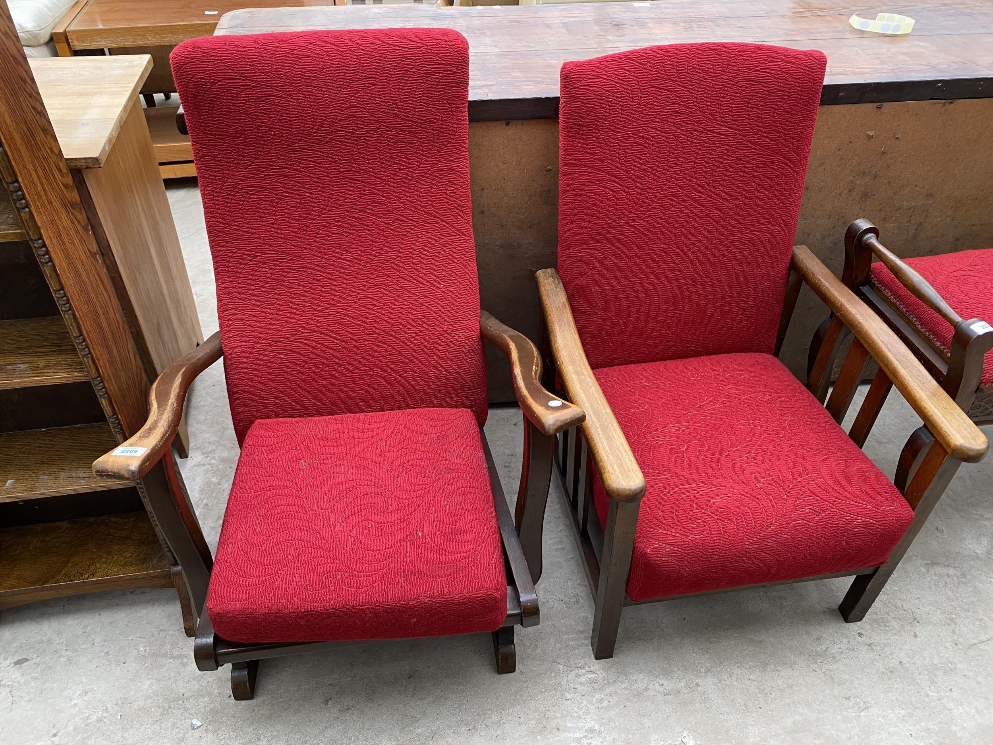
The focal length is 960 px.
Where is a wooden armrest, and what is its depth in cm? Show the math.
Location: (588, 394)
Edge pixels: (540, 271), (630, 498)
Apparent span = sqrt((630 - 540)^2 + (498 - 271)^2) = 244 px
Real span ≈ 36.1 cm
Distance = focal length * real span / apparent span = 960 * 36.1 / 244 = 142.0 cm
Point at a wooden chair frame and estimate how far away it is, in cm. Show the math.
Location: (201, 557)
Edge pixels: (93, 470), (546, 486)
Apparent span = sqrt((546 - 93)^2 + (486 - 470)^2) = 453 px
Real span ≈ 67.0 cm
Distance = focal length * real span / apparent span = 960 * 67.0 / 453 = 142.0 cm
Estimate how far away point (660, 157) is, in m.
1.52
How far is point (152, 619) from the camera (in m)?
1.65
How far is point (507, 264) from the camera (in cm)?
184.1
